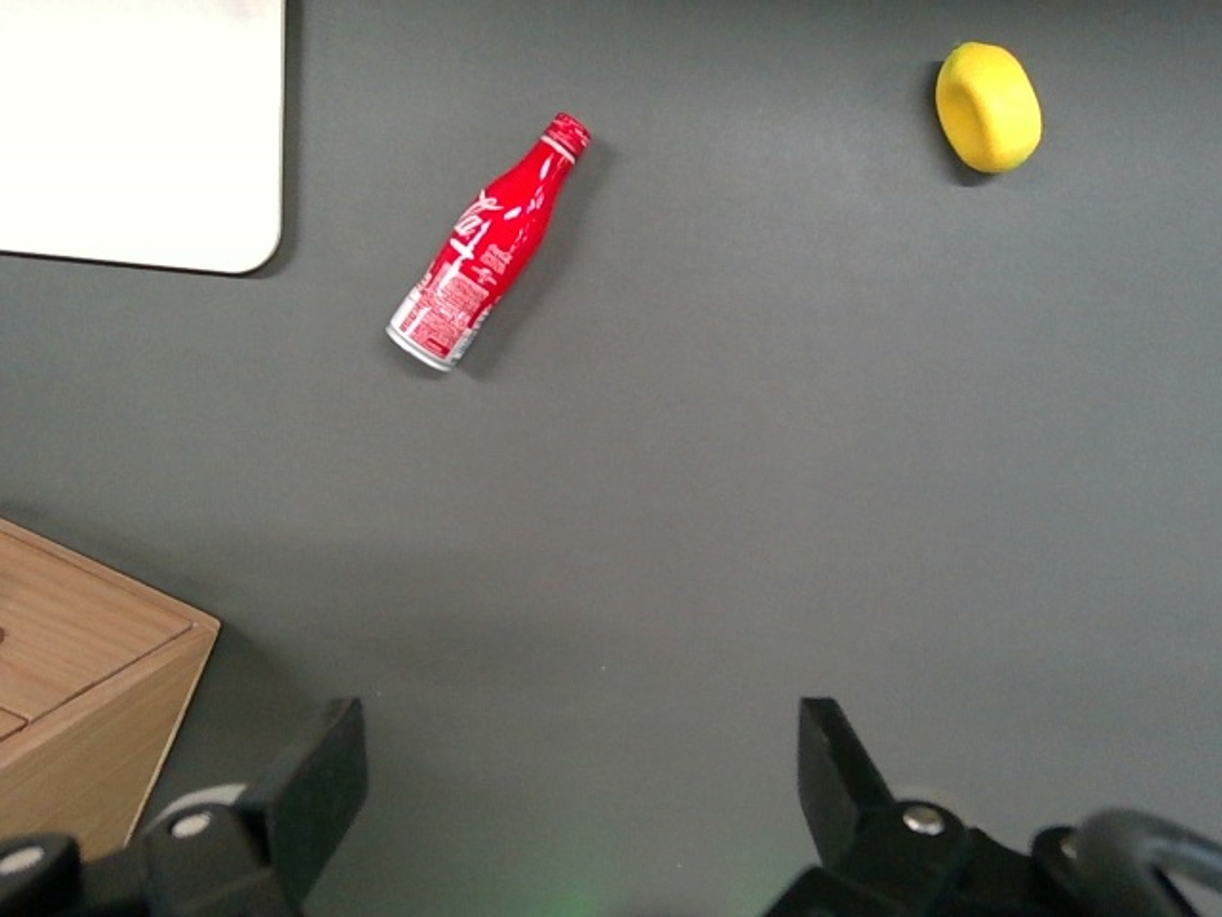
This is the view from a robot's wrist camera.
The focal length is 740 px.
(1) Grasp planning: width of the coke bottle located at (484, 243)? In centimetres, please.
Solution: It measures about 5.0 centimetres.
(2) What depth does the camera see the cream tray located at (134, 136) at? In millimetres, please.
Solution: Maybe 514 millimetres.
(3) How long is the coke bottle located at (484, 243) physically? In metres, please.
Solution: Roughly 0.192 metres.
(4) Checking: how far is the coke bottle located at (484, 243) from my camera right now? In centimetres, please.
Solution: Roughly 48.1 centimetres from the viewpoint.
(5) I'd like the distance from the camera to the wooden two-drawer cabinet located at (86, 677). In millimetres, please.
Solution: About 433 millimetres from the camera.
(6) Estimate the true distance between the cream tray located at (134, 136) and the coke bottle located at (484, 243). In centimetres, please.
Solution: The distance is about 27.0 centimetres.
